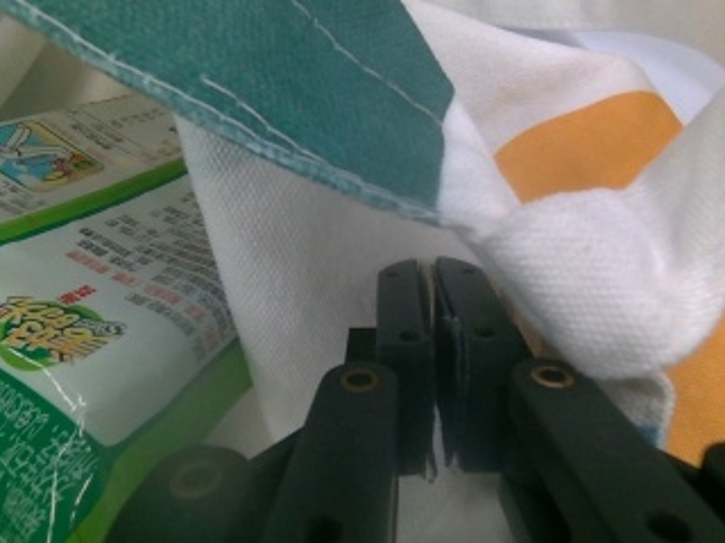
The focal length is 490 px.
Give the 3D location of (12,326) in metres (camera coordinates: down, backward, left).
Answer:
(0.010, -0.087, 0.060)

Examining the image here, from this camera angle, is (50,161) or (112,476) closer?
(112,476)

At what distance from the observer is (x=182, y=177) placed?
135 millimetres

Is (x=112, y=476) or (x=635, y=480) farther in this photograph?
(x=112, y=476)

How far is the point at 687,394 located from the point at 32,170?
0.533 ft

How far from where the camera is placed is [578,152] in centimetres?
14.2

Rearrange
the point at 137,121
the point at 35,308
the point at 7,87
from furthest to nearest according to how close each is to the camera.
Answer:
the point at 7,87, the point at 137,121, the point at 35,308

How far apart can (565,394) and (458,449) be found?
0.021 m

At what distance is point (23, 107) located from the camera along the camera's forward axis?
0.596 ft

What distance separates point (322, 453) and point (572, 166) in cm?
12.1

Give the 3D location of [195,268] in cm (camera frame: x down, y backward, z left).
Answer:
(-0.1, -10.6, 3.5)

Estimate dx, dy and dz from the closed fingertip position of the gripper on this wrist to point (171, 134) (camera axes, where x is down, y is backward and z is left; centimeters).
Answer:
(-4.8, -3.9, 7.1)

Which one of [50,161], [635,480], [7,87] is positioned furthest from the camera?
[7,87]

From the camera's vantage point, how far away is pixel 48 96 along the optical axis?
183mm

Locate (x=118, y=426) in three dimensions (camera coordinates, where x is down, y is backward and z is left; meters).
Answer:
(0.026, -0.083, 0.040)

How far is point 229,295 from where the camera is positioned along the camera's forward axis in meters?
0.091

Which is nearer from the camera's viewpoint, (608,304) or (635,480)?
(635,480)

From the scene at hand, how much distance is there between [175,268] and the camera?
0.351 feet

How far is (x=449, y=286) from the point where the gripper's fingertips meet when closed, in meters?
0.021

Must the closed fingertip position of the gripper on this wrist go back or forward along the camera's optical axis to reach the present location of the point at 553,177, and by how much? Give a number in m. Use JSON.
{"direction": "forward", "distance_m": 0.031}

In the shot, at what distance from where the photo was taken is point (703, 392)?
0.344 feet

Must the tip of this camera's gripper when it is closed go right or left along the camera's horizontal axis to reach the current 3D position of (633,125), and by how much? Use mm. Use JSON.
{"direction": "right", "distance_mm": 63}

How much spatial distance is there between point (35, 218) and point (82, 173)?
0.072 feet

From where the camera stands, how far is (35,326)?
0.289 ft

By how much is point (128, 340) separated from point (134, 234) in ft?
0.107

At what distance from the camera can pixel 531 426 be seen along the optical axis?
0.062m
